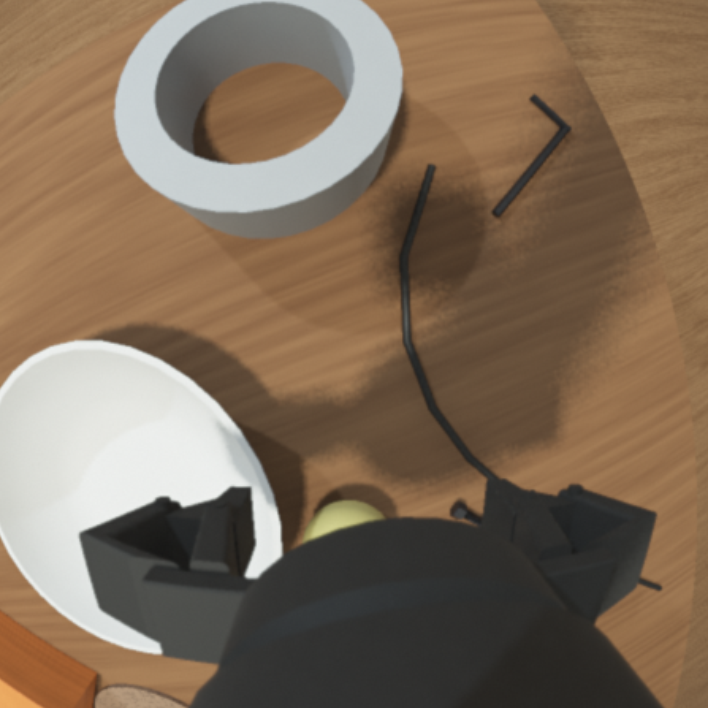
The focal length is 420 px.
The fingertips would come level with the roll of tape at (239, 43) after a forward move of 1.9 inches.
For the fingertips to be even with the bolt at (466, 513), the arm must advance 2.5 inches.
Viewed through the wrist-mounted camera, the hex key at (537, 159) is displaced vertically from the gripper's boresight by 5.4 inches up.
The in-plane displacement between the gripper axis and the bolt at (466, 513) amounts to 2.0 inches right and 1.3 inches down.
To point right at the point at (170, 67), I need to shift 3.0 inches left and 6.4 inches up.
